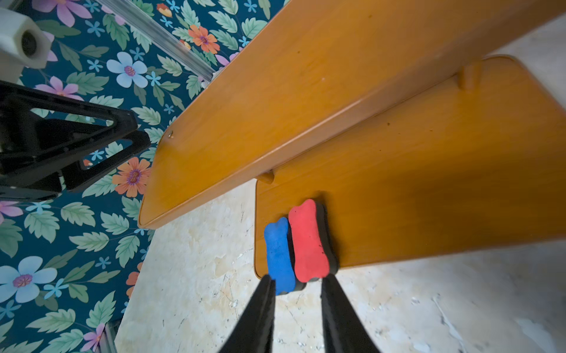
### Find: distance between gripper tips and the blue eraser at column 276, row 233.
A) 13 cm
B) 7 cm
A

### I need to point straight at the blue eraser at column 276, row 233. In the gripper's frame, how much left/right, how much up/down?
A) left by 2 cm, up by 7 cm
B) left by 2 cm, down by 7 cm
B

